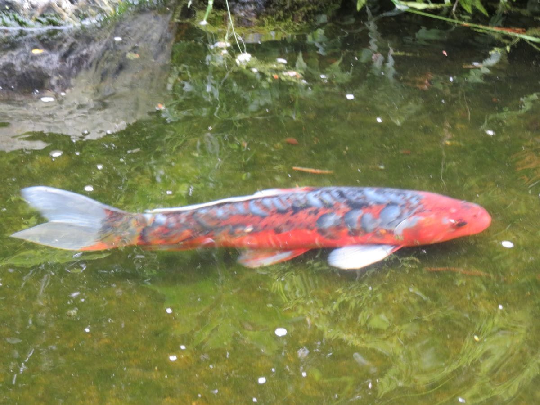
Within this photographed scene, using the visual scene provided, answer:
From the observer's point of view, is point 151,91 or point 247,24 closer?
point 151,91

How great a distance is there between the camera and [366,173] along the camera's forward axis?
3.73 meters

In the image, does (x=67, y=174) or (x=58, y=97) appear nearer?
(x=67, y=174)

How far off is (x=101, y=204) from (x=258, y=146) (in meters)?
1.32

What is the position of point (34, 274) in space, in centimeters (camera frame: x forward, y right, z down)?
(295, -127, 39)

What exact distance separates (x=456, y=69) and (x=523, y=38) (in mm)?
1043

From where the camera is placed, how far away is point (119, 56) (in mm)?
5316

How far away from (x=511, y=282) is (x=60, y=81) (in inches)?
157

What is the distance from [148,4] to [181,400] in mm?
5364

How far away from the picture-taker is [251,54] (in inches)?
213

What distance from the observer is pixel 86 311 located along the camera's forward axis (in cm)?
281

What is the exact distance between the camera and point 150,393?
8.07 ft

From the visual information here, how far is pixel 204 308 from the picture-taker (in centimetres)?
288

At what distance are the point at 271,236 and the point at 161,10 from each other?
4.36 meters

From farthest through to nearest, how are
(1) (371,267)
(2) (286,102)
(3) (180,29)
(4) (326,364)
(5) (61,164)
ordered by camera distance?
1. (3) (180,29)
2. (2) (286,102)
3. (5) (61,164)
4. (1) (371,267)
5. (4) (326,364)

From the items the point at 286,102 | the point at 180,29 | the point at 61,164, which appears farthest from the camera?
the point at 180,29

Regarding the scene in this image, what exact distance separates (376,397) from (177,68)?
3669 mm

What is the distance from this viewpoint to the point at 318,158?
3.89 m

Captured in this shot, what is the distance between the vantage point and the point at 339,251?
3.09 meters

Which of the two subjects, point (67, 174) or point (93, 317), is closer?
point (93, 317)

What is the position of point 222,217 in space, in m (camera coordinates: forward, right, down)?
(3.10, -0.27, 0.09)

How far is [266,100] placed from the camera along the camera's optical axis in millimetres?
4609

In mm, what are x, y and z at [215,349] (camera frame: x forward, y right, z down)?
(2662, -266, 716)
